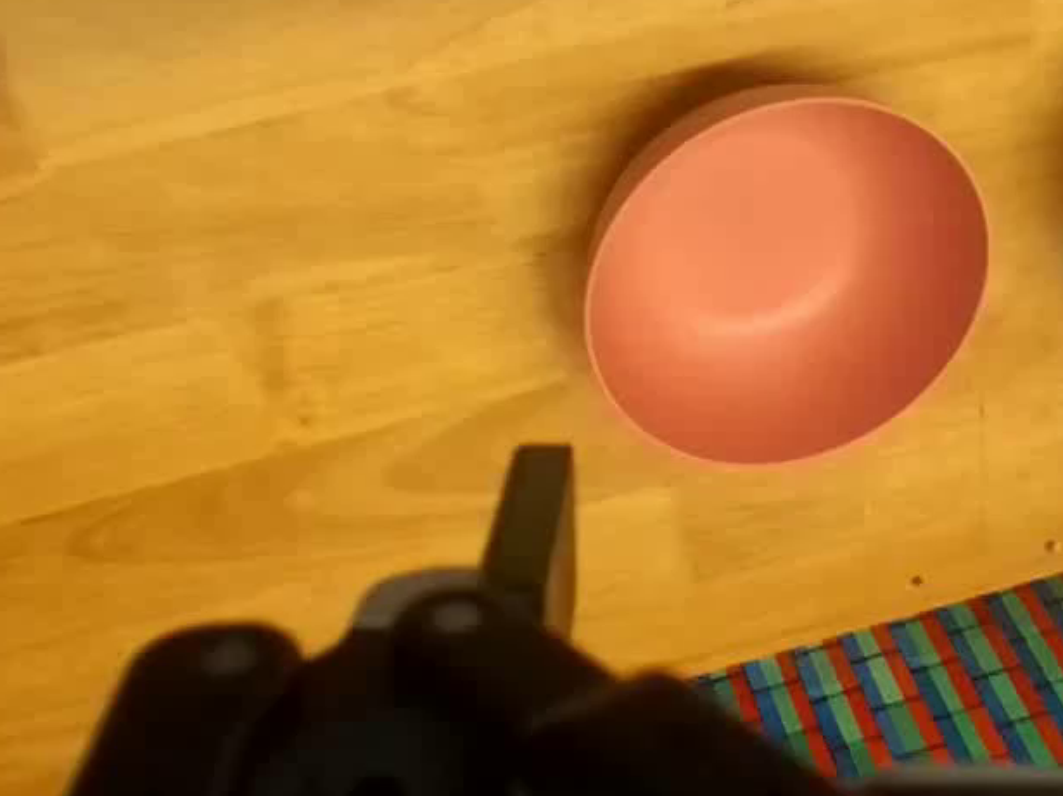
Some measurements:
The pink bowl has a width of 0.166 metres.
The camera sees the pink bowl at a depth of 0.572 metres.
